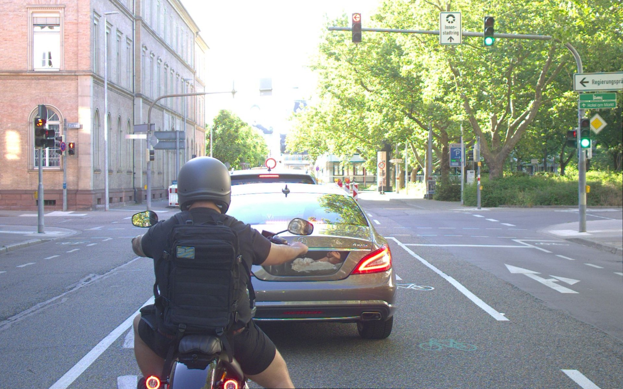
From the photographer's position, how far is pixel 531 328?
11.3 meters

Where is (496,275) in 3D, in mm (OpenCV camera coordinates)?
(2898, 1314, 17228)

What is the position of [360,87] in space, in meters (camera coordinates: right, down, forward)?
(3.55, -7.09, 76.90)

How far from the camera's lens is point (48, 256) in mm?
21666

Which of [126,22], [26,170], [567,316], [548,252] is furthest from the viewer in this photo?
[126,22]

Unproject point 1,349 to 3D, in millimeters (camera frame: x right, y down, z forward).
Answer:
(-2769, 1422, 9982)

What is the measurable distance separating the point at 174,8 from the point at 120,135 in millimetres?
19689

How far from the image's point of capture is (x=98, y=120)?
4830 centimetres

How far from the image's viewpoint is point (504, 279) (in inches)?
654

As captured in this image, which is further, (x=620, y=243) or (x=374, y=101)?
(x=374, y=101)

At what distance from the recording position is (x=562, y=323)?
38.1 ft

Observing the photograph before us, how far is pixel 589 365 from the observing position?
29.8ft

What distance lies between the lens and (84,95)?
48.3 metres

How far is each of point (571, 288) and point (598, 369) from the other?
6.69 m

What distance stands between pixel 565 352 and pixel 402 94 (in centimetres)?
6100

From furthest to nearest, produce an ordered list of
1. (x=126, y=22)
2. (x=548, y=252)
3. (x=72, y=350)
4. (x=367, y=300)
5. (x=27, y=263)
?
(x=126, y=22) → (x=548, y=252) → (x=27, y=263) → (x=72, y=350) → (x=367, y=300)

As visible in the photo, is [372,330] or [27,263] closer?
[372,330]

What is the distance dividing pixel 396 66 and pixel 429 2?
17.0 meters

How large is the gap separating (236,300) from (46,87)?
1776 inches

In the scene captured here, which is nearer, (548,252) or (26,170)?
(548,252)

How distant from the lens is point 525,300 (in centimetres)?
1377

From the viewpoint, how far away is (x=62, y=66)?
48.6 metres

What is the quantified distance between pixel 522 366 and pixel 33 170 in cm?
4182
